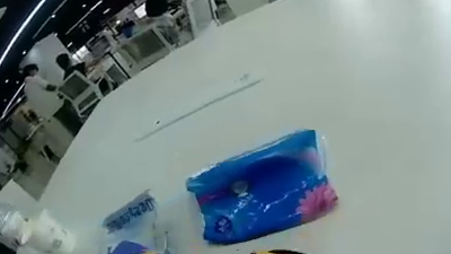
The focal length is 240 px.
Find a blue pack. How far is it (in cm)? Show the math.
Pixel: (272, 187)
Edges: (248, 152), (276, 231)
Apparent size = √((276 - 248)² + (231 - 152)²) = 84 px
Real size ≈ 7.8 cm
Distance = focal length · real size / apparent size = 240 · 7.8 / 84 = 22.3 cm
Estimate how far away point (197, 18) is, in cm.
166.0
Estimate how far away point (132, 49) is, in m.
2.21
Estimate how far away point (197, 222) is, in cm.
25.6
